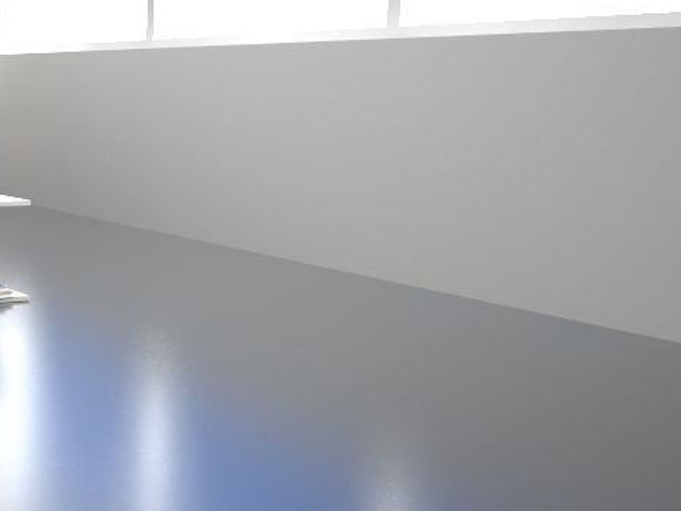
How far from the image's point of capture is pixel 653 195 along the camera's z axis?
12.5 ft

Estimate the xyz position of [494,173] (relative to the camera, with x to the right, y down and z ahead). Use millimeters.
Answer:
(491, -268, 4304)

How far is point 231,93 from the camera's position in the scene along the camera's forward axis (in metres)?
5.55

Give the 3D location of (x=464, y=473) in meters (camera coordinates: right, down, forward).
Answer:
(0.21, 0.38, 2.36)

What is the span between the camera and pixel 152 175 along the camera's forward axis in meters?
6.15

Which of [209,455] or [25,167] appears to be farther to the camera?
[25,167]

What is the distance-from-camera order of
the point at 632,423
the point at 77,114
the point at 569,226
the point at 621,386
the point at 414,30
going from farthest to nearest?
the point at 77,114 > the point at 414,30 > the point at 569,226 > the point at 621,386 > the point at 632,423

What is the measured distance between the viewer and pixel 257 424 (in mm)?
2619

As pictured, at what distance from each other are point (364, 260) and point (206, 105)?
129 centimetres

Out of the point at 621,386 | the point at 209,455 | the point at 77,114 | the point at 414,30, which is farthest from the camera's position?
the point at 77,114

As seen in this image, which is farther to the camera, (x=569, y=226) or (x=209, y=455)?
(x=569, y=226)

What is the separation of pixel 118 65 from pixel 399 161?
2.23m

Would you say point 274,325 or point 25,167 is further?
point 25,167

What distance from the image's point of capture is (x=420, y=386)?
304 centimetres

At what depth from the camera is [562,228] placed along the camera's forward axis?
4.08 m

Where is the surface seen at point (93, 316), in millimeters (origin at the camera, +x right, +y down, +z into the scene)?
(-720, 180, 3757)

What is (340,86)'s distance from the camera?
4936 millimetres

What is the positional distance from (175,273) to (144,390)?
1881 millimetres

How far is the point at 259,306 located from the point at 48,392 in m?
1.33

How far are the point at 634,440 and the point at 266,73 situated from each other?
3026 mm

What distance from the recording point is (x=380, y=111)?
4.75 metres

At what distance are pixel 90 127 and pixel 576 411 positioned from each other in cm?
431

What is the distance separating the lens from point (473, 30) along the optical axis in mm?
4644
